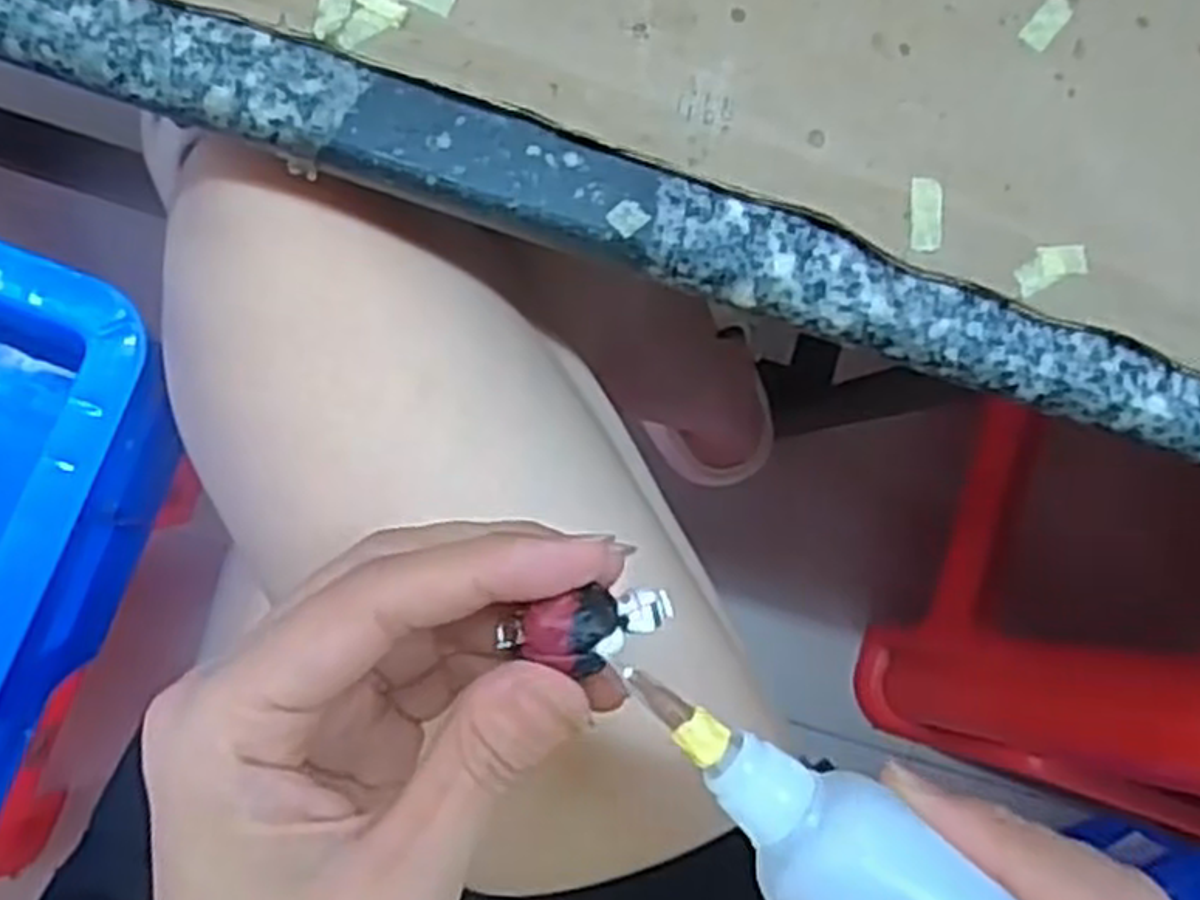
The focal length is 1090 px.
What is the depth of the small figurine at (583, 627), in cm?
20.9
